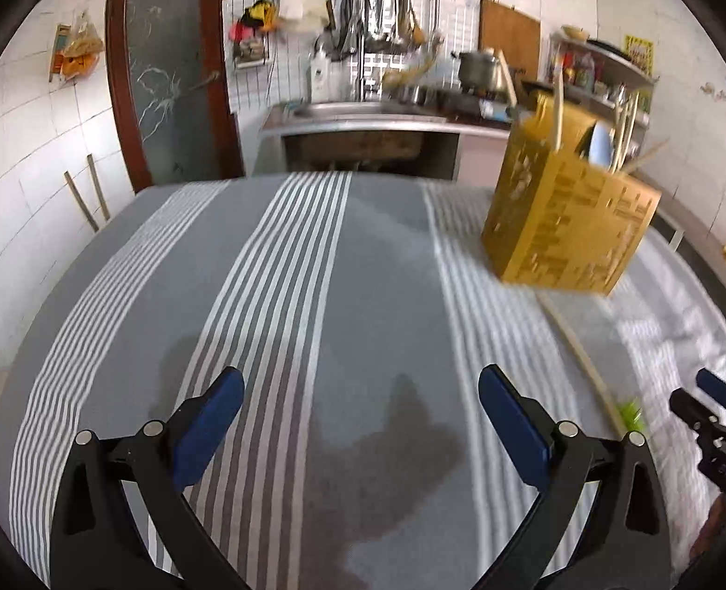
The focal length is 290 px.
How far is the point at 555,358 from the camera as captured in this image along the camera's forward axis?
0.178m

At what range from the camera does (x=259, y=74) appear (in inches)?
36.52

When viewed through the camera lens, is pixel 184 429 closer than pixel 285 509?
Yes

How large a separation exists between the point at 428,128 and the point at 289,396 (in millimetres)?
844

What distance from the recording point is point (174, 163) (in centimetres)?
111.2

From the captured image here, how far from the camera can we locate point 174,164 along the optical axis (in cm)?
111.8

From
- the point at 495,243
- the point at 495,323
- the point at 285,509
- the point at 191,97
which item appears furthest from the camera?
the point at 191,97

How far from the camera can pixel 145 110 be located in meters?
0.860

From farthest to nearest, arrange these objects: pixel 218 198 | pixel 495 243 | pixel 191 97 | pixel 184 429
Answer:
pixel 191 97 → pixel 218 198 → pixel 495 243 → pixel 184 429

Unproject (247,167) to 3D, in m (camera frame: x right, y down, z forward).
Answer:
(-0.571, -0.628, 1.242)

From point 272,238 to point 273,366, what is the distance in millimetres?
138

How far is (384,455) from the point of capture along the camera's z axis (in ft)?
0.444

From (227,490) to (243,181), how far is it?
369 mm

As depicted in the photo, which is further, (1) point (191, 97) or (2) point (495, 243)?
(1) point (191, 97)

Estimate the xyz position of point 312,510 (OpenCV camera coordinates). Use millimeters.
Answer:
(-25, 107, 112)

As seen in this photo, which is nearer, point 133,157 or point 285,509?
point 285,509

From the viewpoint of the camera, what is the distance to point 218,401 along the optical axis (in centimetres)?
8.5

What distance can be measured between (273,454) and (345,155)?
891 mm

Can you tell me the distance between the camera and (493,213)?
0.257 metres

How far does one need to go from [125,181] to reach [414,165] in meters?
1.464

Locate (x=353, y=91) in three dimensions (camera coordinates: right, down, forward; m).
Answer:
(-0.039, -0.895, 1.041)

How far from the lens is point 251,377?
16.2 cm

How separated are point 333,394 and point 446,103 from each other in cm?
125.3
